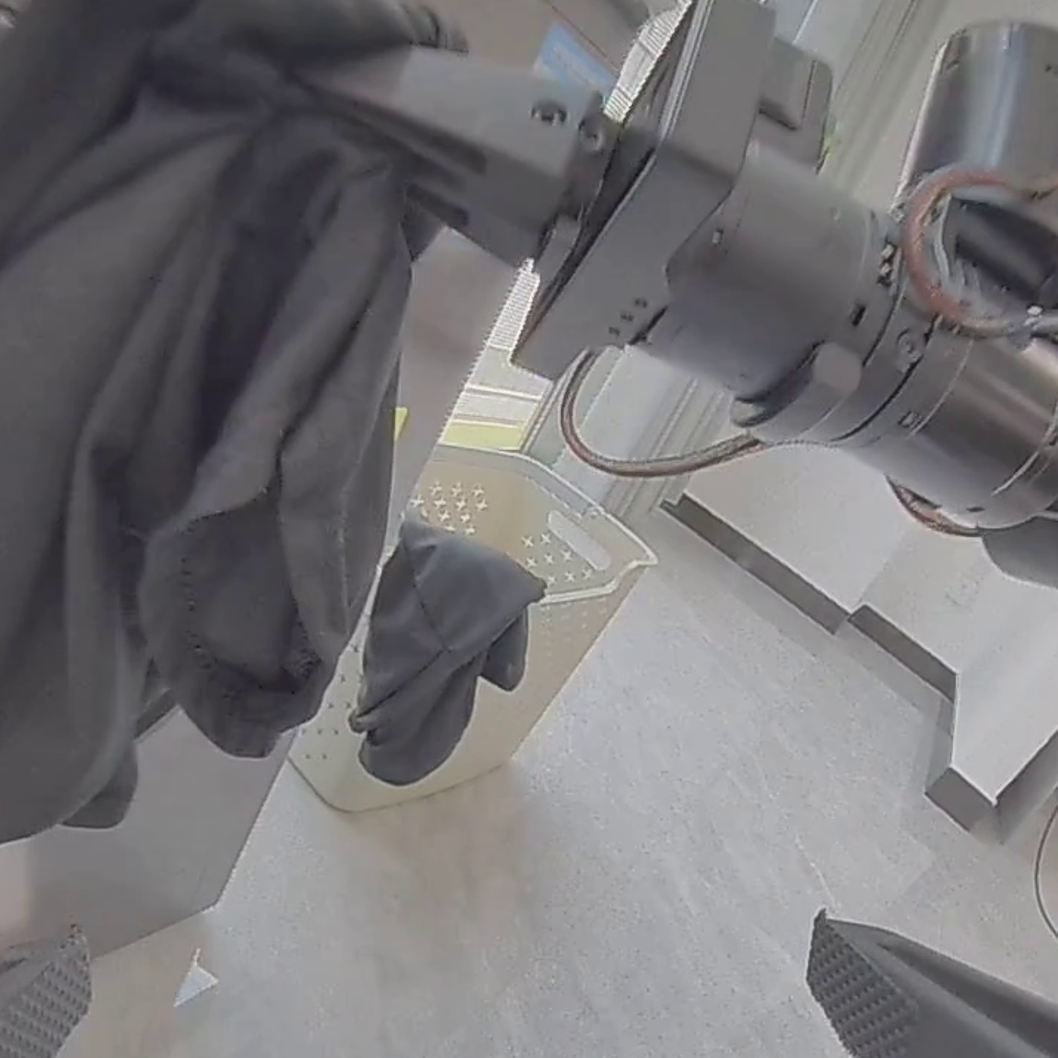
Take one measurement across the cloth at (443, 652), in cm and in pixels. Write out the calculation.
Physical size ~ 22.6 cm
Edges: (411, 783), (472, 540)
Size in pixels = sqrt((472 - 411)**2 + (783 - 540)**2) = 251 px
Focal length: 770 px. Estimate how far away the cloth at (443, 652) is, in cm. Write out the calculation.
Depth = focal length * physical size / size in pixels = 770 * 22.6 / 251 = 69.3 cm
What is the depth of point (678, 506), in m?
2.45
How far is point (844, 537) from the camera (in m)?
2.17
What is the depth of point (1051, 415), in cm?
15.3
